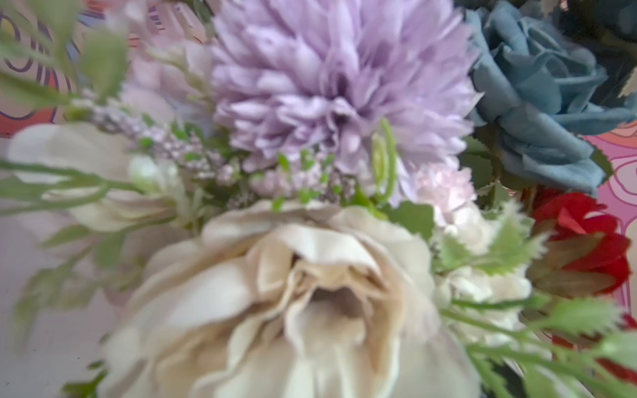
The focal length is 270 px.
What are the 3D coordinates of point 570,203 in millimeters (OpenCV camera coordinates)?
(109, 2, 108)

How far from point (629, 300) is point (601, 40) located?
67.4cm

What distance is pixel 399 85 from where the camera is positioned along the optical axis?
0.198 ft

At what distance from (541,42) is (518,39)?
0.017 meters

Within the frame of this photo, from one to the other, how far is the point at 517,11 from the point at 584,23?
0.119 feet

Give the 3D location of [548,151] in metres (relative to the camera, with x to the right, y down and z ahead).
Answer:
(0.100, -0.019, 0.108)

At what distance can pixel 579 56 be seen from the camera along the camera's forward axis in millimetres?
109

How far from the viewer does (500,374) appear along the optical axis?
0.069 m

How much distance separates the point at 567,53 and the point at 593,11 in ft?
0.083

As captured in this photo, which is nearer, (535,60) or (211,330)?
(211,330)

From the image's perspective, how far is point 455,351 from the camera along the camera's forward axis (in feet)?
0.179

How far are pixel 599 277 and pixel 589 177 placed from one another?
3.9cm

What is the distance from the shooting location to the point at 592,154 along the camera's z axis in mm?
111

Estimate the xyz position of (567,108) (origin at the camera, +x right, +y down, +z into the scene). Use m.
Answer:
(0.108, -0.037, 0.108)

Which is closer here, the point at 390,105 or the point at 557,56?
the point at 390,105

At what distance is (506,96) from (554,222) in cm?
5.5

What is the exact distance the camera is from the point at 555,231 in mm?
110

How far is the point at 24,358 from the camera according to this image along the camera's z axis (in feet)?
0.808

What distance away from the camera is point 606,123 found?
0.111 metres

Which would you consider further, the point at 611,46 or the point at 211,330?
the point at 611,46

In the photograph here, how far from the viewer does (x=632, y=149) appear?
0.494 m
